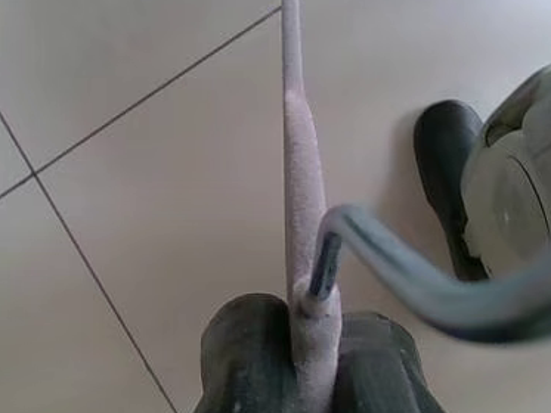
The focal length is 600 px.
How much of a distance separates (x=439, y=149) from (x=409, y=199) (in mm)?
61

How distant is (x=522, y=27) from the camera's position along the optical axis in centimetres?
55.7

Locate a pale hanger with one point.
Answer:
(290, 109)

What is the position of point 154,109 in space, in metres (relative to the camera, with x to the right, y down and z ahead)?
(-0.127, -0.100, 0.622)

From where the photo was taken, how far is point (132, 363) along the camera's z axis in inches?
25.68

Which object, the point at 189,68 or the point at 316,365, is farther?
the point at 189,68

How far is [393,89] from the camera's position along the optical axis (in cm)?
57.9

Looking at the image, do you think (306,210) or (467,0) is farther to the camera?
(467,0)

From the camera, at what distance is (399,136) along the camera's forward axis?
0.584 metres

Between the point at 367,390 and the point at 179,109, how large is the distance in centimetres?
57.0

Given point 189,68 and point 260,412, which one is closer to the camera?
point 260,412

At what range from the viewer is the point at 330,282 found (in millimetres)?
81

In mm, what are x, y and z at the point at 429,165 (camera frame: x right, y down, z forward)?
(140, -37, 561)

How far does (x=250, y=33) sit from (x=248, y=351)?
21.46 inches

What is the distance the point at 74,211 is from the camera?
66.9 cm

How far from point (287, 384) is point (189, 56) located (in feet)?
1.856

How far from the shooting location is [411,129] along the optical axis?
582mm

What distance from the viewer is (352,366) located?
2.89 inches
